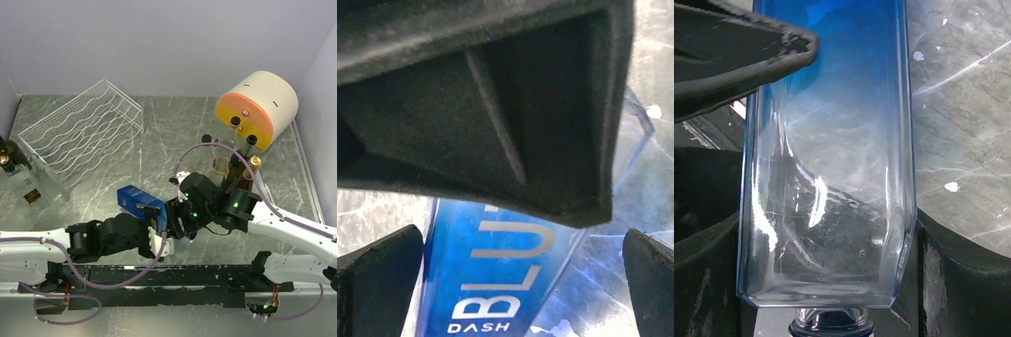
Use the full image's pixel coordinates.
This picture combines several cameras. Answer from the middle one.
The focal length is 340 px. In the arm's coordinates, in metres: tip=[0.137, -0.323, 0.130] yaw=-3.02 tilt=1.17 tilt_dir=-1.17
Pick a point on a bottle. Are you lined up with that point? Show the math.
Bottle: at (479, 302)
Where the gripper would land if lowered vertically: (522, 233)
Gap right in the picture ≈ -0.015 m
Gap up in the picture ≈ -0.029 m
Picture right, in the arm's axes = (cos(yaw), sin(yaw)) = (cos(-3.02), sin(-3.02)) = (-0.993, -0.121)
Picture up, in the arm's axes = (-sin(yaw), cos(yaw)) = (0.121, -0.993)
Move = gap right × picture right + gap up × picture up = -0.015 × (-0.993, -0.121) + (-0.029) × (0.121, -0.993) = (0.011, 0.031) m
New position = tip + move = (0.137, -0.323) + (0.011, 0.031) = (0.148, -0.292) m
Distance to move = √(0.011² + 0.031²) = 0.033 m
Lined up (within 0.02 m)? 0.033 ≥ 0.02, so no
